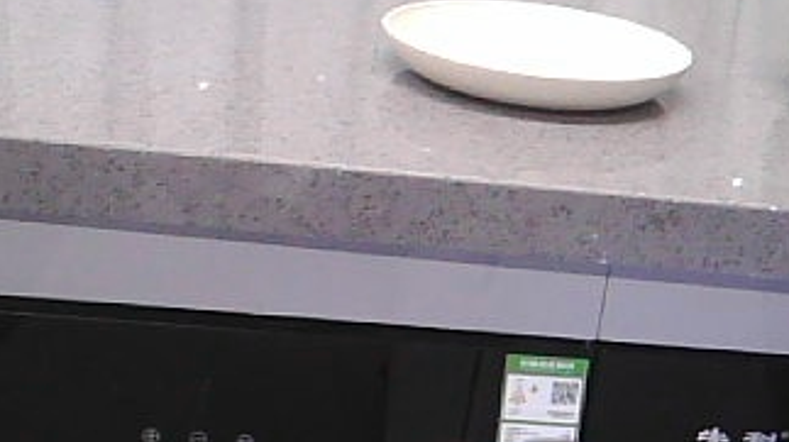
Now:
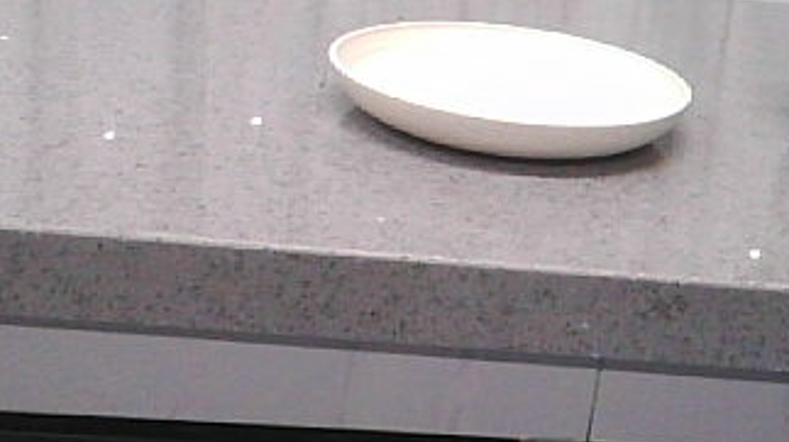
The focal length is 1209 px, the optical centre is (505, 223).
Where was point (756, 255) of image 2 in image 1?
[737, 183]
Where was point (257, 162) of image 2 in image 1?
[325, 108]
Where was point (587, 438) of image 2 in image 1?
[596, 336]
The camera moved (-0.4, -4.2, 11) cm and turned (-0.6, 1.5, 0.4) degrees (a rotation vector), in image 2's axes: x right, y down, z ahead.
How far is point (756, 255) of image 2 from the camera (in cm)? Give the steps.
In image 1: (737, 183)
Lens distortion: small
With the camera's turn undone = (737, 183) rotated by (0.6, -1.5, -0.4) degrees = (704, 169)
Disparity in y = 169 − 255 = -86 px
Pixels from centre = 169 − 223 = -54 px
Depth = (focal length × move down − pixels from centre × move ahead) / disparity = (1209 × (-4.2) − (-54) × 11) / (-86) = (-5077.8 − (-594)) / (-86) = -4483.8 / (-86) = 52.1 cm
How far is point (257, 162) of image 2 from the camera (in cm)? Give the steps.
In image 1: (325, 108)
Lens distortion: small
With the camera's turn undone = (325, 108) rotated by (0.6, -1.5, -0.4) degrees = (291, 96)
Disparity in y = 96 − 162 = -66 px
Pixels from centre = 96 − 223 = -127 px
Depth = (focal length × move down − pixels from centre × move ahead) / disparity = (1209 × (-4.2) − (-127) × 11) / (-66) = (-5077.8 − (-1397)) / (-66) = -3680.8 / (-66) = 55.8 cm
